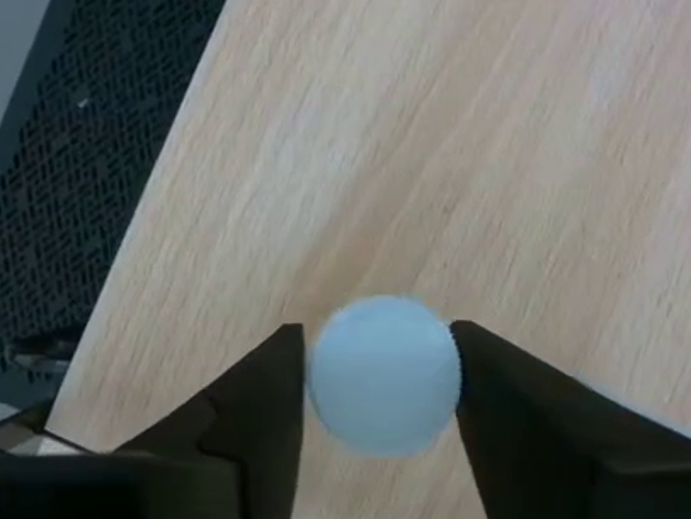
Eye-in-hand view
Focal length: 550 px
When the shelf board at (525, 145) is dragged toward the photo's centre, which side of it leads, left or right?

Left

Because of the shelf board at (525, 145), which side of the frame is the risky lane, left or right?

Right

